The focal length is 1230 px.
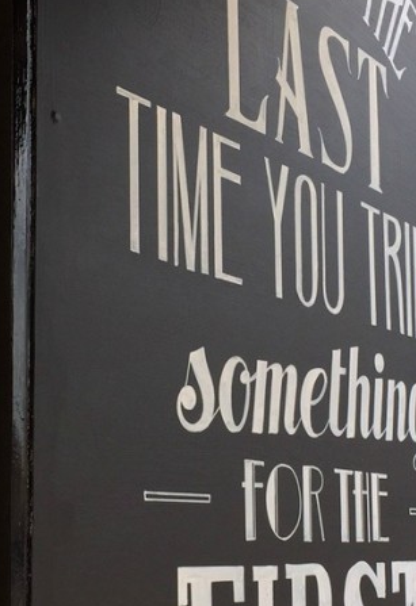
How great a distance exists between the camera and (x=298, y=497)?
1575mm

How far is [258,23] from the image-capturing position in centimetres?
162

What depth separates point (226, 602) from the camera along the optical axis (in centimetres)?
140

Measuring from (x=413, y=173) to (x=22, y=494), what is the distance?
109cm

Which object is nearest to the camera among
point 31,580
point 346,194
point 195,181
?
point 31,580

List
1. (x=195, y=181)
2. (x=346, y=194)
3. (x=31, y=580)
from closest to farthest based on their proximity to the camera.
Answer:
(x=31, y=580), (x=195, y=181), (x=346, y=194)

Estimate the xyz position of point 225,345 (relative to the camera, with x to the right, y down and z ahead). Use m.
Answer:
(0.02, 0.05, 1.46)

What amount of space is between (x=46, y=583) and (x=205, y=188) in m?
0.52

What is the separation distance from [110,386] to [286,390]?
0.38 meters

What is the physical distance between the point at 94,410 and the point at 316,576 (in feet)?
1.68

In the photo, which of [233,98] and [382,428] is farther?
[382,428]

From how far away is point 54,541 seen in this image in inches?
46.0

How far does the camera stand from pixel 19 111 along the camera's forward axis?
1.20 meters

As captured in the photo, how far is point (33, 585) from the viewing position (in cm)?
114

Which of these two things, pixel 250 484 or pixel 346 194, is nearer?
pixel 250 484

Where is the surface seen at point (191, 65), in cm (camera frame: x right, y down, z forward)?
(-2, -28, 146)

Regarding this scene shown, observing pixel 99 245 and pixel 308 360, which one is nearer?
pixel 99 245

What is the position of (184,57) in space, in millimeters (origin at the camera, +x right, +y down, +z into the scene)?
(-27, -289, 1449)

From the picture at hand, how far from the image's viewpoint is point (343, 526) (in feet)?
5.50

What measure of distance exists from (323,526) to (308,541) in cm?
5

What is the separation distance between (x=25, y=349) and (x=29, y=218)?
0.42 ft

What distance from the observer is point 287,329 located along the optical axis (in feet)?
5.24

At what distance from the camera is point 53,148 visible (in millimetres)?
1227
